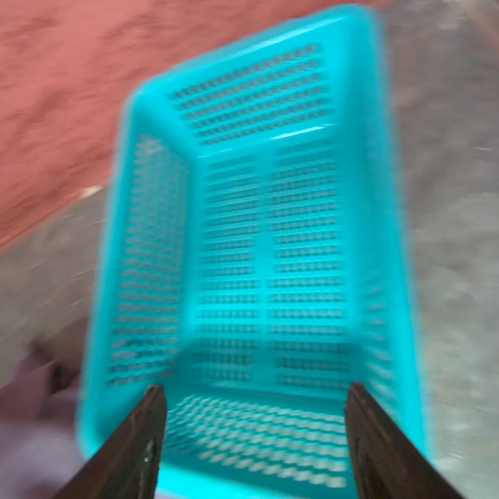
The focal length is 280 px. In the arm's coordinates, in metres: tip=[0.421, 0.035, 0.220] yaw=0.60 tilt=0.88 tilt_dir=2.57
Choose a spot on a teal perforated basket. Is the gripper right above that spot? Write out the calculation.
Teal perforated basket: pixel (254, 307)
Spot straight below the gripper: (342, 368)
Error right in the picture ≈ -0.091 m
Error up in the picture ≈ 0.057 m
Picture right, in the arm's axes = (cos(yaw), sin(yaw)) = (cos(0.60), sin(0.60)) = (0.825, 0.565)
Picture up, in the arm's axes = (-sin(yaw), cos(yaw)) = (-0.565, 0.825)
Move = error right · picture right + error up · picture up = -0.091 · (0.825, 0.565) + 0.057 · (-0.565, 0.825) = (-0.107, -0.004) m
Goal = tip + move = (0.421, 0.035) + (-0.107, -0.004) = (0.314, 0.031) m
Distance to move = √((-0.107)² + (-0.004)²) = 0.107 m
Lined up (within 0.02 m)? 0.107 ≥ 0.02, so no
